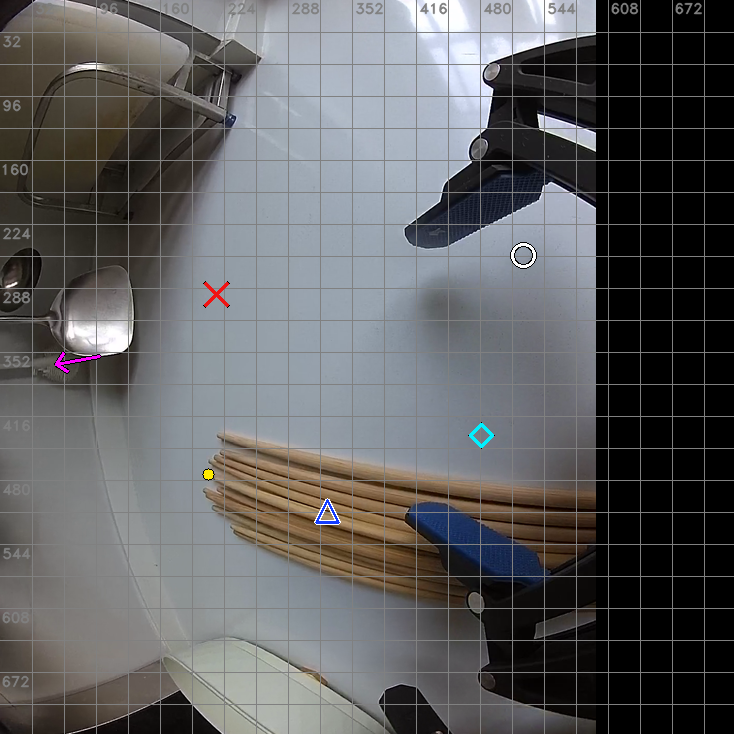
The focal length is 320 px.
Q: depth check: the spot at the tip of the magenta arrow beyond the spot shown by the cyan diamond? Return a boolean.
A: true
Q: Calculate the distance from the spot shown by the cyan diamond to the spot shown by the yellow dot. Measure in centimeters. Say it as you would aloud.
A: twenty centimetres
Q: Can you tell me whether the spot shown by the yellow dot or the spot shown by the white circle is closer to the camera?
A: the spot shown by the white circle
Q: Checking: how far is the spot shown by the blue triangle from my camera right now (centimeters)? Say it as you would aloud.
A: sixteen centimetres
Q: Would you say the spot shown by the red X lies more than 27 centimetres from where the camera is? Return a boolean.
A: false
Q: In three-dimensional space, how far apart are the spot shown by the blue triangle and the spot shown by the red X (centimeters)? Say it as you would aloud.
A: sixteen centimetres
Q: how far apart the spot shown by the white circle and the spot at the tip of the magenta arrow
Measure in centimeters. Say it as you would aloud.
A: forty-two centimetres
